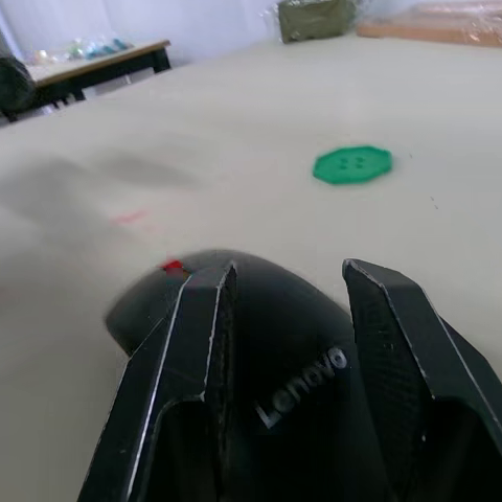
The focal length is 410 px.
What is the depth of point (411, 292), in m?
0.076
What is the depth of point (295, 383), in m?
0.089
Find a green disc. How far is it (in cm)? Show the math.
Pixel: (358, 164)
Edges: (313, 169), (391, 161)
Apparent size = √((391 - 313)² + (169 - 161)²) = 78 px
Real size ≈ 4.4 cm
Distance from the camera = focal length × real size / apparent size = 410 × 4.4 / 78 = 23.1 cm
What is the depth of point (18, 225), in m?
0.272
